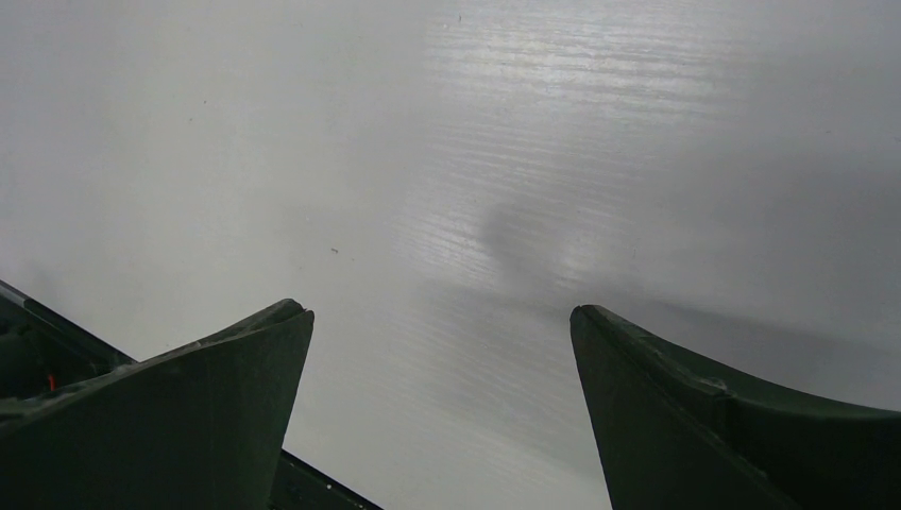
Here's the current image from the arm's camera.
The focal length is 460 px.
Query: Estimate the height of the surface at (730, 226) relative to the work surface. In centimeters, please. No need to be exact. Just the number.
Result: 0
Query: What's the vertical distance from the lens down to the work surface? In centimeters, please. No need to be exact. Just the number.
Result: 18
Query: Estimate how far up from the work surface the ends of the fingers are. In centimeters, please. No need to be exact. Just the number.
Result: 5
